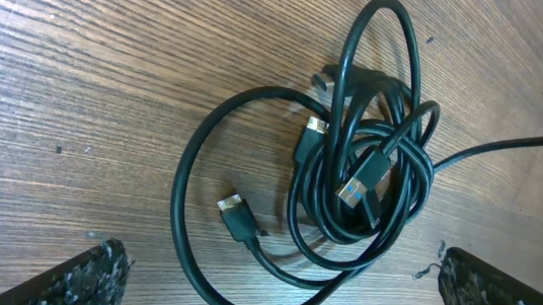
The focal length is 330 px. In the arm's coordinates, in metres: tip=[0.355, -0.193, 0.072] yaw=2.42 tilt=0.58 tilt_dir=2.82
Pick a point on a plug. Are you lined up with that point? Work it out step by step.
Plug: pixel (237, 215)
Going straight down, the gripper lands at: (198, 175)
Offset right in the image ≈ 0.016 m
Offset up in the image ≈ -0.021 m
Image right, in the arm's axes = (cos(yaw), sin(yaw)) = (cos(2.42), sin(2.42)) = (-0.751, 0.661)
Image up, in the arm's axes = (-sin(yaw), cos(yaw)) = (-0.661, -0.751)
Move = offset right · image right + offset up · image up = 0.016 · (-0.751, 0.661) + (-0.021) · (-0.661, -0.751) = (0.002, 0.026) m
Target = tip + move = (0.355, -0.193) + (0.002, 0.026) = (0.357, -0.167) m
Length of the move = √(0.002² + 0.026²) = 0.026 m
Lined up (within 0.02 m)? 0.026 ≥ 0.02, so no
